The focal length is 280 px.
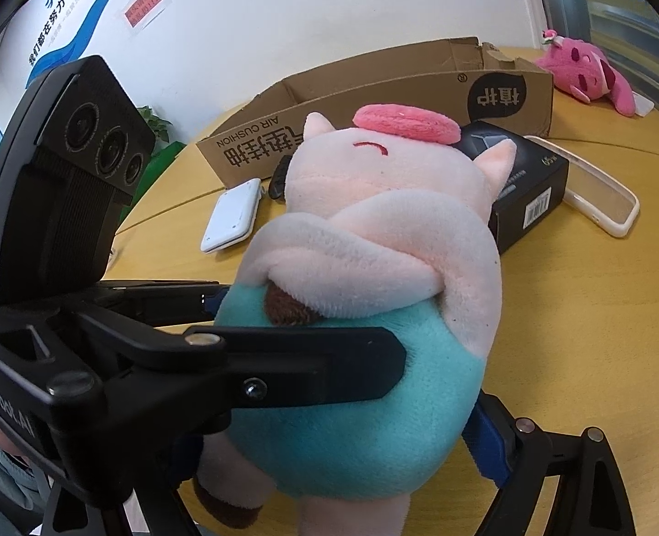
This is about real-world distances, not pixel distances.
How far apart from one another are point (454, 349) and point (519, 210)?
11.8 centimetres

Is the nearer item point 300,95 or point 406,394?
point 406,394

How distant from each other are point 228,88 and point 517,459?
1084 millimetres

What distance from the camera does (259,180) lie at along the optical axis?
1.016 ft

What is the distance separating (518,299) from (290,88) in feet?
1.71

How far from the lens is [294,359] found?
58 mm

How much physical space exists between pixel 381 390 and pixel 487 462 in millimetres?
45

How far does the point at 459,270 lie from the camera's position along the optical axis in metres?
0.07

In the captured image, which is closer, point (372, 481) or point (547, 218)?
point (372, 481)

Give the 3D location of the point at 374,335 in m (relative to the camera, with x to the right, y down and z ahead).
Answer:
(0.010, 0.016, 0.063)

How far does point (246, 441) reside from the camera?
6.6cm

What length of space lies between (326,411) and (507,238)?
0.484 feet

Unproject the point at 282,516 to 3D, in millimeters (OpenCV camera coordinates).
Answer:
(-27, 134, 107)

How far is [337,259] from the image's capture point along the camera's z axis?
6.8 centimetres

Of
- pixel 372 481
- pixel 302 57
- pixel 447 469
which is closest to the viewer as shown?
pixel 372 481

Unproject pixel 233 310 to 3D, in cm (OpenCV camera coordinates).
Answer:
(-2.8, 1.2, 7.8)

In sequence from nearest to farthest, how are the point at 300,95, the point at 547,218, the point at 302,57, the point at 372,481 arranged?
the point at 372,481 → the point at 547,218 → the point at 300,95 → the point at 302,57

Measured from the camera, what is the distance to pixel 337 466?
5.9cm

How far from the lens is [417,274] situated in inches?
2.69

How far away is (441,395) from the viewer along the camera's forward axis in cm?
6.3

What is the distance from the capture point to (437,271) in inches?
2.78

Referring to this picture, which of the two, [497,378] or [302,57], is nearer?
[497,378]

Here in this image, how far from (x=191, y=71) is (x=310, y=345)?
1.06 meters
